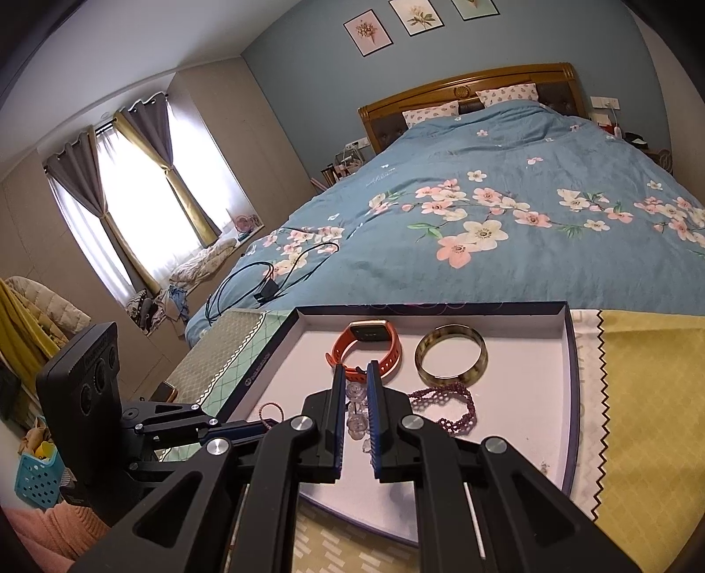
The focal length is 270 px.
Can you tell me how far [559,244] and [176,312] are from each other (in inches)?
89.43

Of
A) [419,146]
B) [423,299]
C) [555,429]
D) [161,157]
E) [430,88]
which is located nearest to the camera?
[555,429]

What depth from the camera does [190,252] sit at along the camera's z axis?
2.22m

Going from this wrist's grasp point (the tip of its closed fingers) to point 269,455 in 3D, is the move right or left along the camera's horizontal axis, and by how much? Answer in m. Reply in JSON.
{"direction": "left", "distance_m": 0.025}

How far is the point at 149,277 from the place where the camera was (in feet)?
6.05

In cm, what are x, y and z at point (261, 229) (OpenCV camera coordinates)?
(-88.5, -71.8, 240.2)

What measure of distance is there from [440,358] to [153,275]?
2557 millimetres

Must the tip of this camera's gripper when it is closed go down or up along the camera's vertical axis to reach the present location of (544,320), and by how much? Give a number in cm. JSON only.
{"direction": "up", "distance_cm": 2.4}

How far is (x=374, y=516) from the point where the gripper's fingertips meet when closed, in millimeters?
110

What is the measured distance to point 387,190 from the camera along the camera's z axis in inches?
32.62

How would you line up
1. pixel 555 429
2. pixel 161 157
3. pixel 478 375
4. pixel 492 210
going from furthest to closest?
pixel 161 157 → pixel 492 210 → pixel 478 375 → pixel 555 429

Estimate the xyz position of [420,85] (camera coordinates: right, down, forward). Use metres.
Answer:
(0.525, -1.738, 1.565)

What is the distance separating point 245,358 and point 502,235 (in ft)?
1.56

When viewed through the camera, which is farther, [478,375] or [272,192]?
[272,192]

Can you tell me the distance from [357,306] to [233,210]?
269.1cm

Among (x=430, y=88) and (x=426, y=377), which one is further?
(x=430, y=88)

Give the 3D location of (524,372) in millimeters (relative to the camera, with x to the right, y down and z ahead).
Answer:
(133, 52, 177)

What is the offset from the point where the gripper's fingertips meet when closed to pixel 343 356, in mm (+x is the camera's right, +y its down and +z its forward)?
(-12, 17, 150)

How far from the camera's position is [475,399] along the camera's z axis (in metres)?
0.18

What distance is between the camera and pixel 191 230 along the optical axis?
2210 mm

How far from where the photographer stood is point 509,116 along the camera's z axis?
112.8 centimetres

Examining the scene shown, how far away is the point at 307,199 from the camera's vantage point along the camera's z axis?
280.8 cm

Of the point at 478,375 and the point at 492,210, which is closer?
the point at 478,375

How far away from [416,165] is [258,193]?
1912 millimetres

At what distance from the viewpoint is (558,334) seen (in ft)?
0.59

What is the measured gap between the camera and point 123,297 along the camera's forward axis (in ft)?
5.53
